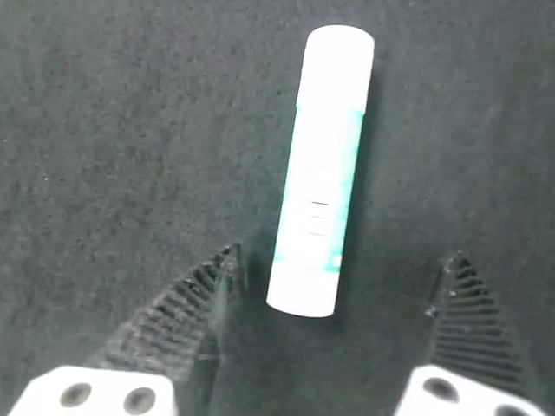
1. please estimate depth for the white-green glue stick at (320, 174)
134 millimeters
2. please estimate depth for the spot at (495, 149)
148 millimeters
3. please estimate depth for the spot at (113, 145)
160 millimeters
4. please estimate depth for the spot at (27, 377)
155 millimeters
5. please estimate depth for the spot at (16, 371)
155 millimeters
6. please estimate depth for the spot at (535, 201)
143 millimeters
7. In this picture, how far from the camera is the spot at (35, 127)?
163 millimeters
